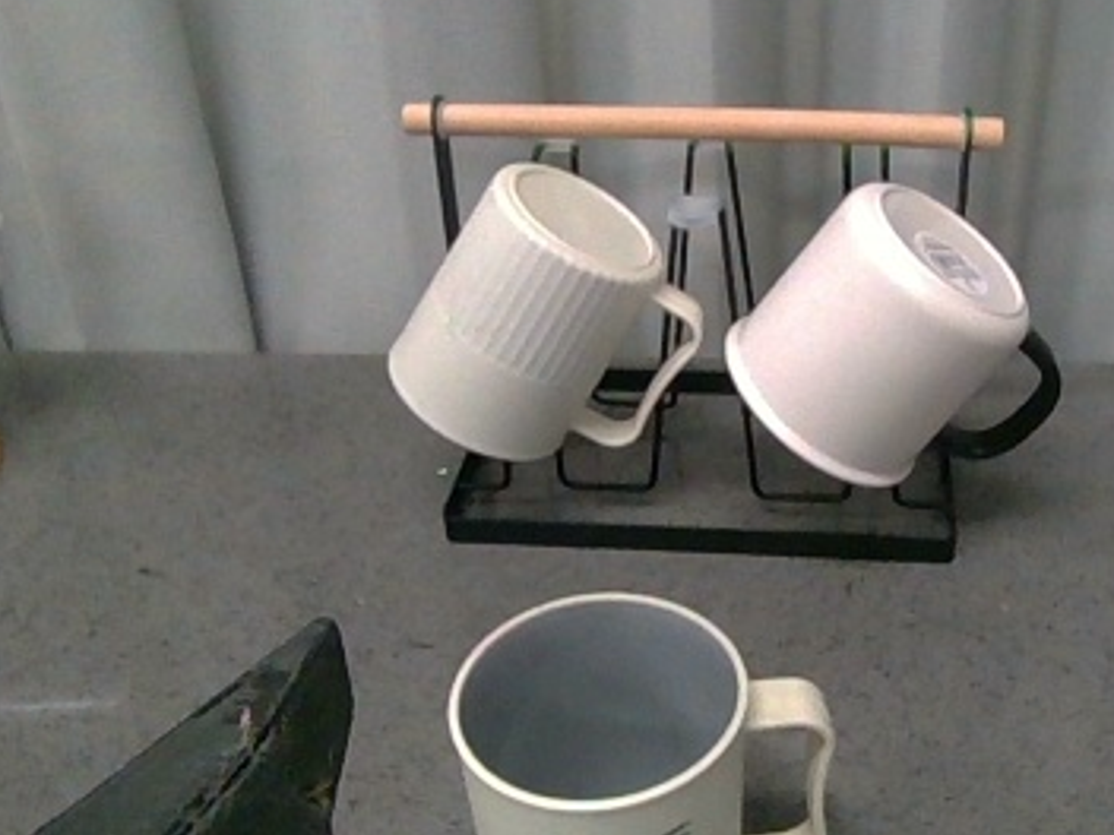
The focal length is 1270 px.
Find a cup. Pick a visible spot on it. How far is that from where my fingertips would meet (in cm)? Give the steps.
Where the fingertips would meet: pixel (838, 652), depth ≈ 10.0 cm
Cup: pixel (606, 710), depth ≈ 40.9 cm
Ahead = object depth - fingertip depth = 40.9 - 10.0 = 30.9 cm
Right of the fingertips ≈ -5.1 cm
Down from the fingertips ≈ 8.8 cm
Straight-line distance = √(ahead² + right² + down²) = √(30.9² + (-5.1)² + 8.8²) = 32.5 cm
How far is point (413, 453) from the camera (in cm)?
61.5
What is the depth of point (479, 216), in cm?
48.7
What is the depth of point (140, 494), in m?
0.587
